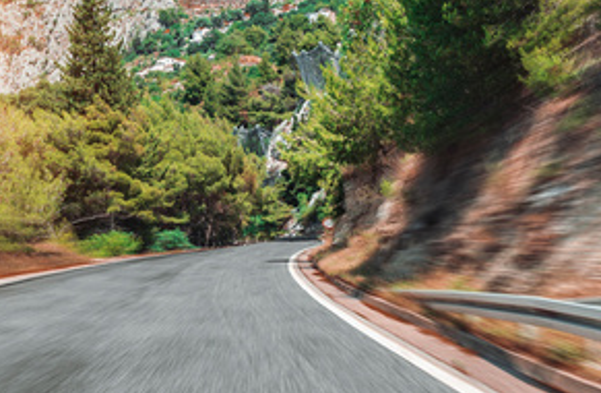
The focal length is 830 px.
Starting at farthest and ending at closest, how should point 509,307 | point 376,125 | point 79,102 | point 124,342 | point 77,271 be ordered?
1. point 79,102
2. point 376,125
3. point 77,271
4. point 124,342
5. point 509,307

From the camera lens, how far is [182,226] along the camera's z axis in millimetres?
71694

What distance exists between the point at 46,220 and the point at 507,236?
23.4m

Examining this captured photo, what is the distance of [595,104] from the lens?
1617cm

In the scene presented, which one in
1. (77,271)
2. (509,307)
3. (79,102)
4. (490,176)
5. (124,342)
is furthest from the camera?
(79,102)

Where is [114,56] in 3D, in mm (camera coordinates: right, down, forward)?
(-12114, -9111, 53369)

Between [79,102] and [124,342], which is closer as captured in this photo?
[124,342]

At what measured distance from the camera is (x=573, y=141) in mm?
15988

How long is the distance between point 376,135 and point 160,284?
53.3 ft

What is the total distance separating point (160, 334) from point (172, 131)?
59055 millimetres

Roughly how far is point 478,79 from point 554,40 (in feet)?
11.0

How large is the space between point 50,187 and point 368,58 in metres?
14.2

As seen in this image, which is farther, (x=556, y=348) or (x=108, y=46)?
(x=108, y=46)

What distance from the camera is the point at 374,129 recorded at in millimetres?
32823

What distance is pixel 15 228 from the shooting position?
30.9 meters

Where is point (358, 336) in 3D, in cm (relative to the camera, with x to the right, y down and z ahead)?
(68, 162, 1016)

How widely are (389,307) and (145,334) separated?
168 inches

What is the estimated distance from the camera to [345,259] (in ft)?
89.5

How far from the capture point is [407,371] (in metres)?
7.72

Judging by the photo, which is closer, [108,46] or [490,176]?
[490,176]

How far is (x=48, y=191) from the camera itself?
34395 millimetres

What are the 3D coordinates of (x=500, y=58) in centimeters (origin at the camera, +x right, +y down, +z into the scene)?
(478, -330, 1978)

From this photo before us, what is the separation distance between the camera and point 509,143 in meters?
19.7
